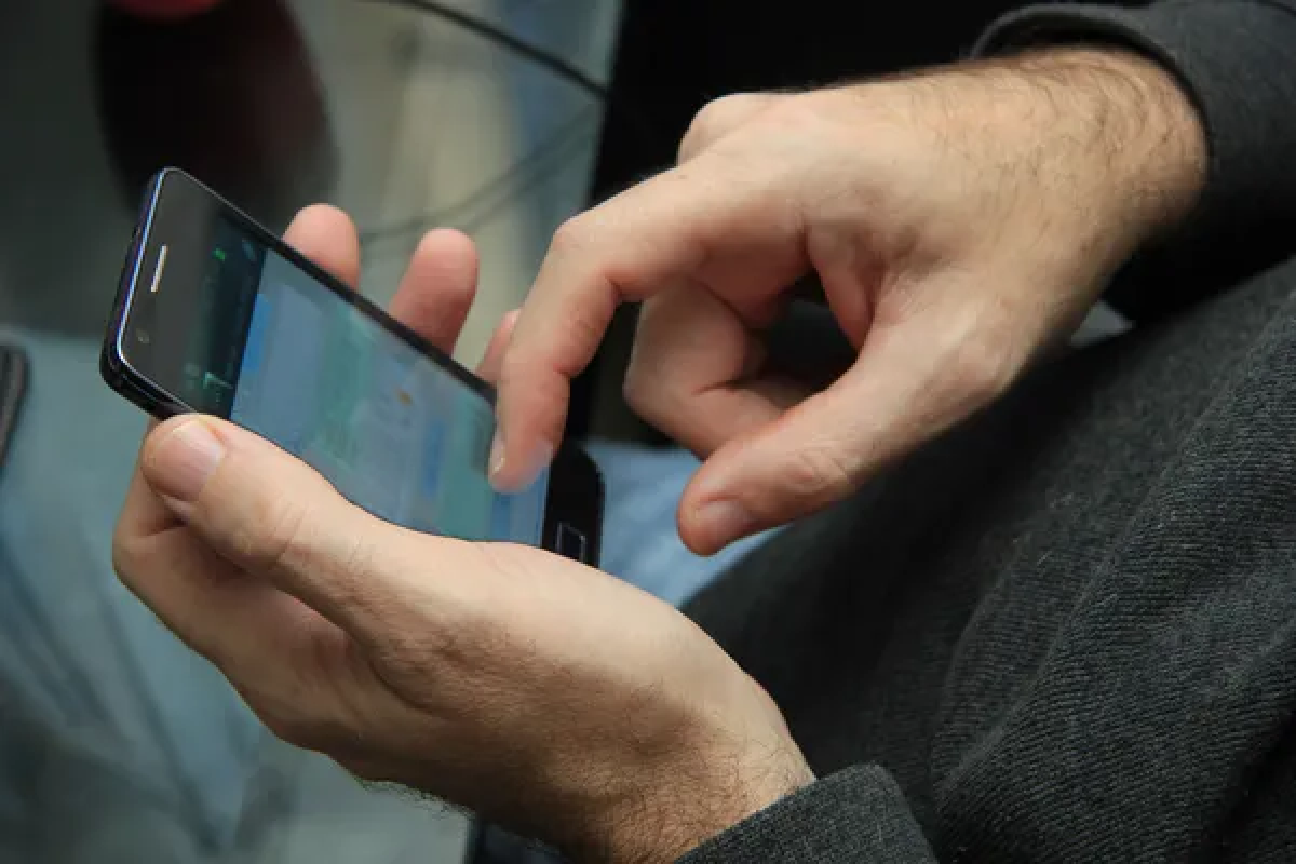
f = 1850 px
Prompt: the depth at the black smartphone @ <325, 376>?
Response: about 41.5 cm

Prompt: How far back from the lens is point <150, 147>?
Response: about 56.9 cm

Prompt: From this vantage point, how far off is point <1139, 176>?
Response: about 43.6 cm

